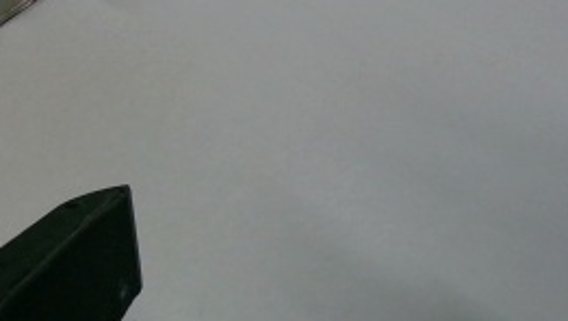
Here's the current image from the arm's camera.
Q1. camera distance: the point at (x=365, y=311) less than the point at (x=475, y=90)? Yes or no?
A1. yes

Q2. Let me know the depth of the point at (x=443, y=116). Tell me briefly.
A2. From where the picture was taken, the point at (x=443, y=116) is about 0.178m away.

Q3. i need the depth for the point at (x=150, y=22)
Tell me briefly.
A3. Seen from the camera, the point at (x=150, y=22) lies at a depth of 0.254m.

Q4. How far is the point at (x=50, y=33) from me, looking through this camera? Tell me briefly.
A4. The distance from the camera to the point at (x=50, y=33) is 0.265m.

